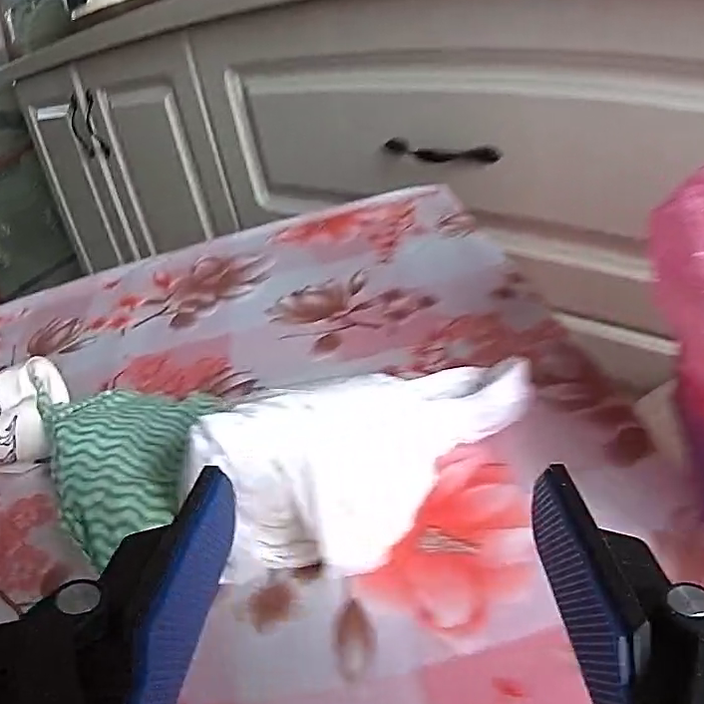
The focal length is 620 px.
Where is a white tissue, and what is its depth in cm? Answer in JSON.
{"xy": [330, 469], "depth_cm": 18.4}
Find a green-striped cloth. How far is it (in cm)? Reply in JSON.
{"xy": [120, 442], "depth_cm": 22.7}
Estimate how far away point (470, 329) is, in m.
0.315
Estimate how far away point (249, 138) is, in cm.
75.5
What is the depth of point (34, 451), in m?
0.252
